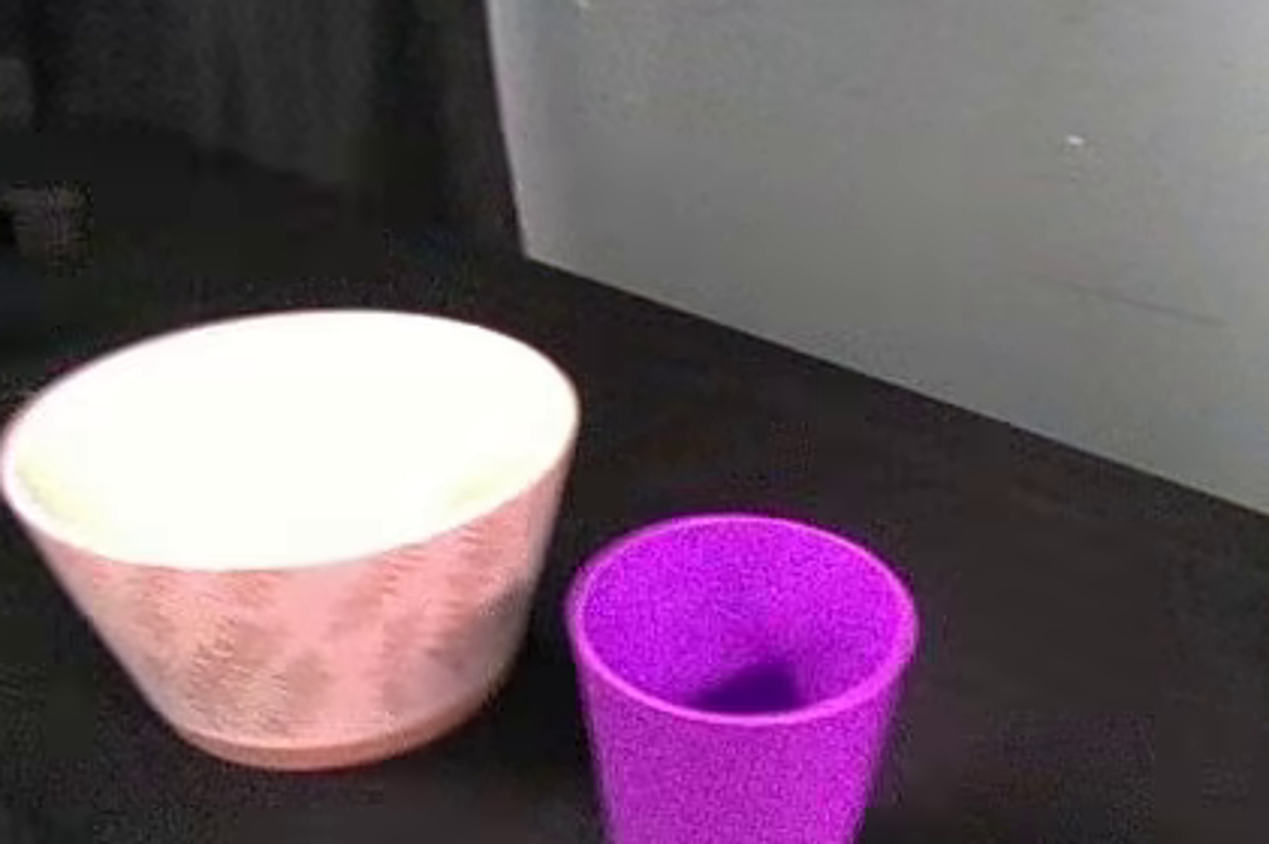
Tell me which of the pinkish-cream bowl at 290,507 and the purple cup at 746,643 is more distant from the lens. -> pinkish-cream bowl
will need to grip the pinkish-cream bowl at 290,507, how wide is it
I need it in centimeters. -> 11.1
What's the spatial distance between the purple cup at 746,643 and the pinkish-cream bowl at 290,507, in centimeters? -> 16.7
